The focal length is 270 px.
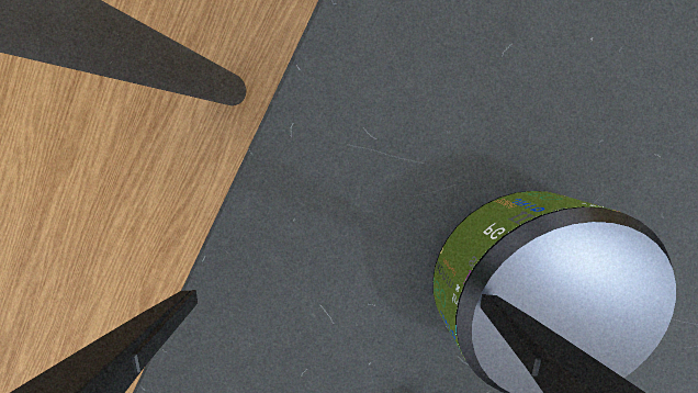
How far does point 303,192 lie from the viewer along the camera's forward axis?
122 mm

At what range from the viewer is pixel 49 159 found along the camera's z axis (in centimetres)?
81.3

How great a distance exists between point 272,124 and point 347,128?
3.2 cm

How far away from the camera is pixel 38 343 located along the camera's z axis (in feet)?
3.142

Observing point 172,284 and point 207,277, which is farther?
point 172,284

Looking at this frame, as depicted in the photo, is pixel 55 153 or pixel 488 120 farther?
pixel 55 153

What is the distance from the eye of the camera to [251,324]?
13.7cm

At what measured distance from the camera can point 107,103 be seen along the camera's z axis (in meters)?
0.782

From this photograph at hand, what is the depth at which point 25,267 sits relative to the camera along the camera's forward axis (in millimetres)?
890

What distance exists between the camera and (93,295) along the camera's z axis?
3.028 feet

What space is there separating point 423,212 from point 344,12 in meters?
0.089

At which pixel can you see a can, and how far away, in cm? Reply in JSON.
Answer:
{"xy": [555, 282], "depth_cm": 9.7}

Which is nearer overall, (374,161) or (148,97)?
(374,161)

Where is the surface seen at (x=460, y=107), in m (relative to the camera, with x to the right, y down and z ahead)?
(0.048, -0.038, 0.116)

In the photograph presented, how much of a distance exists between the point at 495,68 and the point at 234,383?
0.651 ft

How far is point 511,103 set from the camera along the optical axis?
4.57 inches

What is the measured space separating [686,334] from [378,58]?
0.220 m

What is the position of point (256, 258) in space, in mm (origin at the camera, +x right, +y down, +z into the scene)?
(-44, 29, 128)
